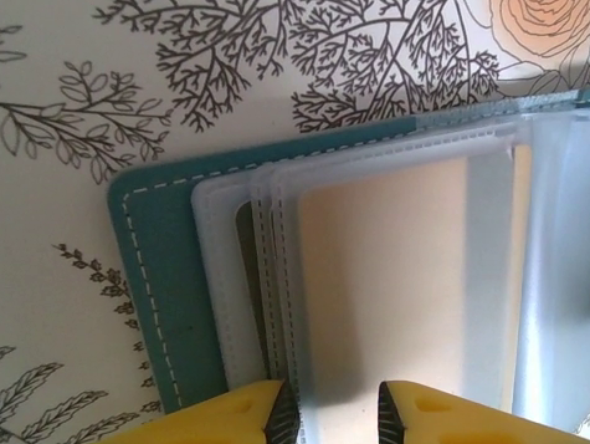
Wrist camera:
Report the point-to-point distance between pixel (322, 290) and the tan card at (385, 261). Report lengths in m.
0.014 m

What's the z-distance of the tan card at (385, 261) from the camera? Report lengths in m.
0.096 m

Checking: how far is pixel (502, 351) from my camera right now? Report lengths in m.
0.119 m

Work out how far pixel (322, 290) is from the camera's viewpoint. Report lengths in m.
0.092 m

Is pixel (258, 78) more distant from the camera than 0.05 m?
yes

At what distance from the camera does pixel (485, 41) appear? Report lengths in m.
0.099 m

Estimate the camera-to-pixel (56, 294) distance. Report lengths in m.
0.082 m

